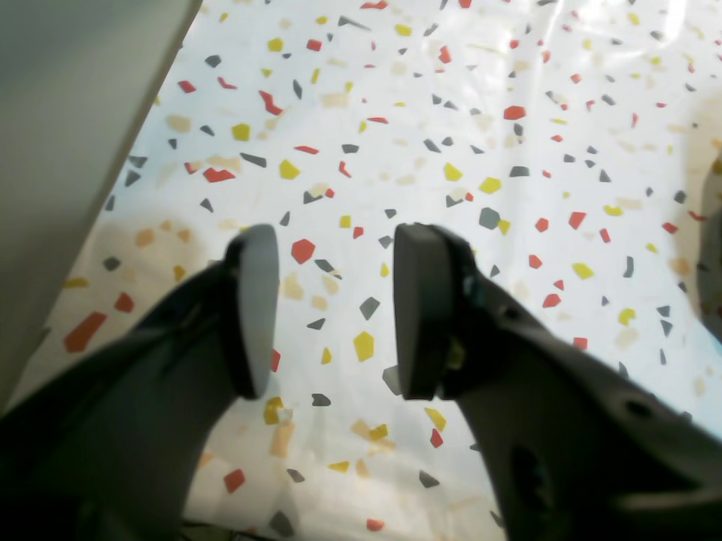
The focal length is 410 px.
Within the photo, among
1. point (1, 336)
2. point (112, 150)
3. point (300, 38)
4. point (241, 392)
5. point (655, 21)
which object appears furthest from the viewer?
point (655, 21)

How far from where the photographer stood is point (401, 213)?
0.242 metres

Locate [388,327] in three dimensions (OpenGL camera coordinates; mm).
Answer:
(14, -31, -217)

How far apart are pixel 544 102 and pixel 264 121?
19.0 centimetres

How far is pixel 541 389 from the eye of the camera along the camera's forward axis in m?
0.071

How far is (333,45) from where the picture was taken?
276 mm

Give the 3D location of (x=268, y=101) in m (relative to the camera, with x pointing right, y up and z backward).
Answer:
(-0.057, 0.106, -0.253)

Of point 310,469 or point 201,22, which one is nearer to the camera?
point 310,469

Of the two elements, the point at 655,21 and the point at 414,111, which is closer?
the point at 414,111

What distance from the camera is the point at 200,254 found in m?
0.213

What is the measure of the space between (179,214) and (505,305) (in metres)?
0.185

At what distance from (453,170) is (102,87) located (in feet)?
0.711

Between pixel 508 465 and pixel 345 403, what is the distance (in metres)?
0.128

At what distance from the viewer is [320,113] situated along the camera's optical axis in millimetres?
257

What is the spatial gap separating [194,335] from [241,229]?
15.1 cm

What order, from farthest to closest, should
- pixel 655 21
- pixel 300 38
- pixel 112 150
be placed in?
pixel 655 21 → pixel 300 38 → pixel 112 150

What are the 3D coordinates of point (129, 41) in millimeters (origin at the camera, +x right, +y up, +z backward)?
(-144, 143, -249)

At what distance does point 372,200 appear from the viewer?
24.2cm

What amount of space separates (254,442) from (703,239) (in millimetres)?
297

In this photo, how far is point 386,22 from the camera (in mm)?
291

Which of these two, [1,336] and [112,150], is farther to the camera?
[112,150]

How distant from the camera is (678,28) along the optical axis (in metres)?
0.332

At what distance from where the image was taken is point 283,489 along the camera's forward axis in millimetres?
175
